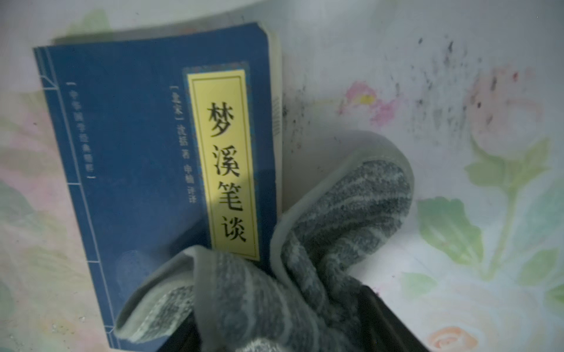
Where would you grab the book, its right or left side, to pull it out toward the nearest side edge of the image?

left

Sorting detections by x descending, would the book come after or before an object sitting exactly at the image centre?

after

